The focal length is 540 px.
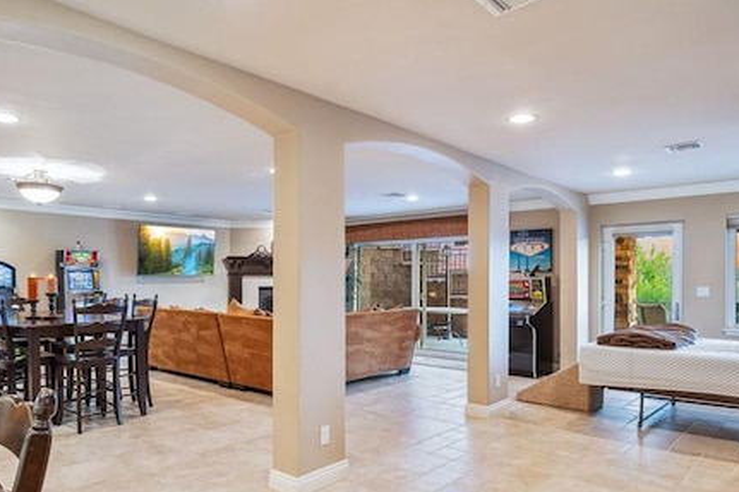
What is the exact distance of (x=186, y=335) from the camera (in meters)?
6.59

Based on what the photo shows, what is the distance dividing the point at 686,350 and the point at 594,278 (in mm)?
2961

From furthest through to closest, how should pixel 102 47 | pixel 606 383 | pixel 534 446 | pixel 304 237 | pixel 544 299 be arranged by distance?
pixel 544 299
pixel 606 383
pixel 534 446
pixel 304 237
pixel 102 47

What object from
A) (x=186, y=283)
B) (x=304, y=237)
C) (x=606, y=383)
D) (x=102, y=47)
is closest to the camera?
(x=102, y=47)

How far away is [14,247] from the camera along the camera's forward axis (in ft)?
25.5

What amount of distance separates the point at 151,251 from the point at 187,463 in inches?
252

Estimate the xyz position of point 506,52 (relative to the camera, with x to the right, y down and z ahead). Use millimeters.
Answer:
(691, -980, 2883)

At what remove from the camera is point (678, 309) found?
7.05 metres

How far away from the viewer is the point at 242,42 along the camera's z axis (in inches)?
104

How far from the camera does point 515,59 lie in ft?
9.76

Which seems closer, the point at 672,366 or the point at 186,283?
the point at 672,366

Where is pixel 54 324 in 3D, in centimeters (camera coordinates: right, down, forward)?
(-287, 72, 469)

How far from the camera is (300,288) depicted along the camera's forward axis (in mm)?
3227

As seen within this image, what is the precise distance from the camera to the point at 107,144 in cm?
471

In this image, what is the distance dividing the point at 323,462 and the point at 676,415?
3756 millimetres

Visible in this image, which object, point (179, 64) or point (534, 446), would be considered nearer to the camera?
point (179, 64)

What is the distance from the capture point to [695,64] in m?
3.10

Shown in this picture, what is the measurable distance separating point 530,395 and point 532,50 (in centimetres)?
387

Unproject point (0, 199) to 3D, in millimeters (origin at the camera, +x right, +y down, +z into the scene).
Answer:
(-5287, -658, 7481)

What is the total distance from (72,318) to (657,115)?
5.12 metres

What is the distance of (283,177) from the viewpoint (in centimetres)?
334

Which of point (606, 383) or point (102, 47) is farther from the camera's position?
point (606, 383)

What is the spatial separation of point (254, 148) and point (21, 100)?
189 centimetres
